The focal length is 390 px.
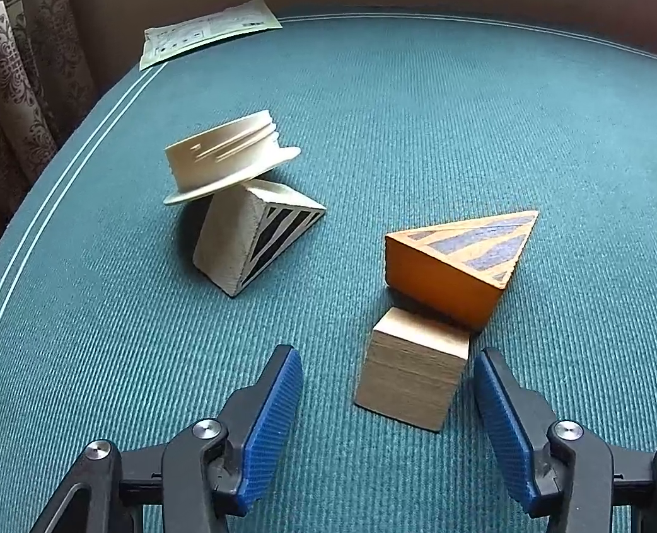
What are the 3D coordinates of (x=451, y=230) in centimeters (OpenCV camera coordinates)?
(4.0, -1.1, 12.1)

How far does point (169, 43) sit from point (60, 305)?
30.2cm

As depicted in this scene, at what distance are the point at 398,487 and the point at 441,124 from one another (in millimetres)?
188

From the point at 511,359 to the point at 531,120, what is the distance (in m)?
0.163

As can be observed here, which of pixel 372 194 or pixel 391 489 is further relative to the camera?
pixel 372 194

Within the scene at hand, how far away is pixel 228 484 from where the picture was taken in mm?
69

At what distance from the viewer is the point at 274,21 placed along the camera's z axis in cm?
33.9

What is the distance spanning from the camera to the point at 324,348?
13.5cm

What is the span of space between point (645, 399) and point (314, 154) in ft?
0.633

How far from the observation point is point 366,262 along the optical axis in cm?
15.4

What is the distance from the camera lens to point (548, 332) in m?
0.127

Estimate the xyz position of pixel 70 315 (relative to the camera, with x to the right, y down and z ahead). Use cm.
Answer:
(-12.2, 2.4, 15.2)

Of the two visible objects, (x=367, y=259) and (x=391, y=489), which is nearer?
(x=391, y=489)

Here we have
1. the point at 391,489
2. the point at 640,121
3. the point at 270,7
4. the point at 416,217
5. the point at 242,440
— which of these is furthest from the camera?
the point at 270,7

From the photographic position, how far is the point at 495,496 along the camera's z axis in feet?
0.316

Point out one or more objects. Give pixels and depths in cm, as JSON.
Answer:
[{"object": "orange wedge", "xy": [458, 261], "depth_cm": 11.4}, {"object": "tabletop", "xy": [606, 204], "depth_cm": 16.0}, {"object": "plain wooden block", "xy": [413, 374], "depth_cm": 11.1}]

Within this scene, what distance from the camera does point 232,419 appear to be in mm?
85

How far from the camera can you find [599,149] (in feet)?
0.614
